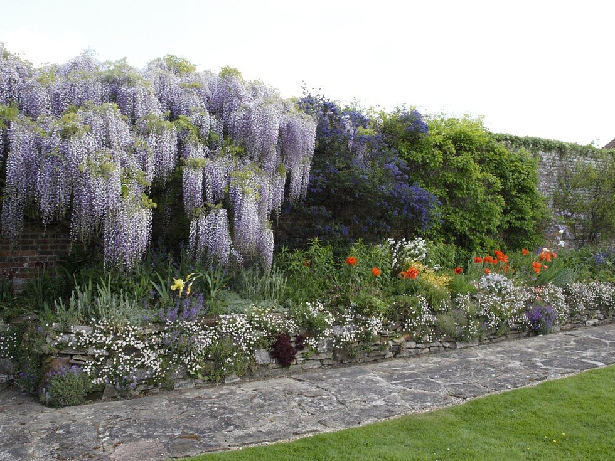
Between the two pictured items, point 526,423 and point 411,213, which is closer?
point 526,423

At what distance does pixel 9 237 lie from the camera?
5.66 metres

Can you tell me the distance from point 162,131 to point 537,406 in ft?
13.9

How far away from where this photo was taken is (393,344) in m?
5.68

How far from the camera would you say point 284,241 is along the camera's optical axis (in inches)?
275

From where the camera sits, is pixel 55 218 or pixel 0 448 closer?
pixel 0 448

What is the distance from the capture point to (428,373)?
4903mm

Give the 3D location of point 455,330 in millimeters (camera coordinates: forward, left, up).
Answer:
(5995, -1783, -1207)

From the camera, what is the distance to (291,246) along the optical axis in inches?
273

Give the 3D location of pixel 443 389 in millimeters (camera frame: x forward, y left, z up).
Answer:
(4344, -1183, -1383)

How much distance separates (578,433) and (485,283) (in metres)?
3.56

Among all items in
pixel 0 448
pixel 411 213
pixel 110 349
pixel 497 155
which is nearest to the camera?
pixel 0 448

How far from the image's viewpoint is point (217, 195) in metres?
5.37

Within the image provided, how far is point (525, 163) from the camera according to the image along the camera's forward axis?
9857mm

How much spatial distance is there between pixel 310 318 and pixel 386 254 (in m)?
1.86

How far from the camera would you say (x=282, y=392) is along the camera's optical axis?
4.27m

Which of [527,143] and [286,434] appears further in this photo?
[527,143]

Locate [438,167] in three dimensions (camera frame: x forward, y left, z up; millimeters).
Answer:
(8641, -2266, 1098)

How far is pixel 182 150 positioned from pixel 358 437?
3.50 metres

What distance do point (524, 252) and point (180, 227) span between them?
239 inches

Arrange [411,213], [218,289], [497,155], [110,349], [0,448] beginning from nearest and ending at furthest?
[0,448] < [110,349] < [218,289] < [411,213] < [497,155]

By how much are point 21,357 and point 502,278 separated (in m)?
5.83

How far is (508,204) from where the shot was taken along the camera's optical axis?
32.0ft
